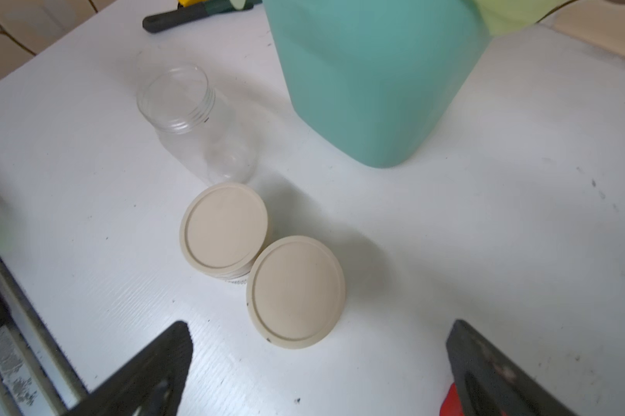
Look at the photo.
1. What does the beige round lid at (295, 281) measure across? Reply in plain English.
80 millimetres, roughly.
